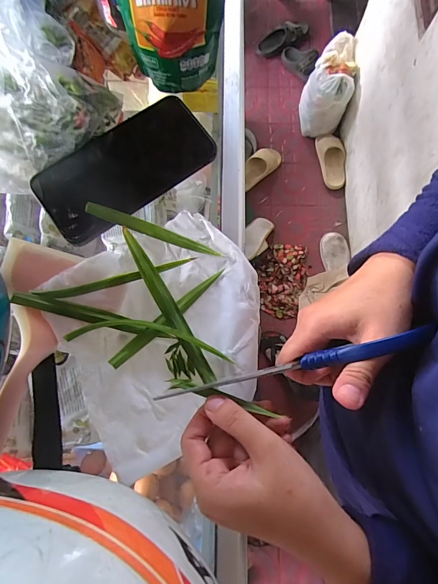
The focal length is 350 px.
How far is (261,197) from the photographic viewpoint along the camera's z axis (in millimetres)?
1391

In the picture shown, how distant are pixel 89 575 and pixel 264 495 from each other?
4.43 inches

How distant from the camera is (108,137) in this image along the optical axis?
13.48 inches

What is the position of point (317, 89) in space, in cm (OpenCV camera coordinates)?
(36.1, -74.1, 128.3)

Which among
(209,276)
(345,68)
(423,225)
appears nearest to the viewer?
(423,225)

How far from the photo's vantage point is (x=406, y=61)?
3.130ft

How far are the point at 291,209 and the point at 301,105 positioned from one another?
1.310 ft

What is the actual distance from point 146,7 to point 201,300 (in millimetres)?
259

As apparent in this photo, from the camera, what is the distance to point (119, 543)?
0.14m

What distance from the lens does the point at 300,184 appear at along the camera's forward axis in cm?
142.5

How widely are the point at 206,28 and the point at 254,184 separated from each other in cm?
110.4

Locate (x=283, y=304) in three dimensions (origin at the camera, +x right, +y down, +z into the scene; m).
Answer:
(0.235, 0.044, 1.270)

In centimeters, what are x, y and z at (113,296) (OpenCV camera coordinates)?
(-9.1, 0.4, 30.3)

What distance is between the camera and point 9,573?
11.7 centimetres

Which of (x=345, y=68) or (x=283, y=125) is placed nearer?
(x=345, y=68)

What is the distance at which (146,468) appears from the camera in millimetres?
274

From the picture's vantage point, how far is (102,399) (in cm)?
28.9

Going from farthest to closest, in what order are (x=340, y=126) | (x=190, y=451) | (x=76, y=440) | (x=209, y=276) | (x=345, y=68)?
(x=340, y=126), (x=345, y=68), (x=76, y=440), (x=209, y=276), (x=190, y=451)

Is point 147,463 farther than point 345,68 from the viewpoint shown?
No

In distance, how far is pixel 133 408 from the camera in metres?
0.29

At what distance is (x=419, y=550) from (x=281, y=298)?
1.09 metres

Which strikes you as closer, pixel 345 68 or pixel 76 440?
pixel 76 440

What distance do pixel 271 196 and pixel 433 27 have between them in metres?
0.69
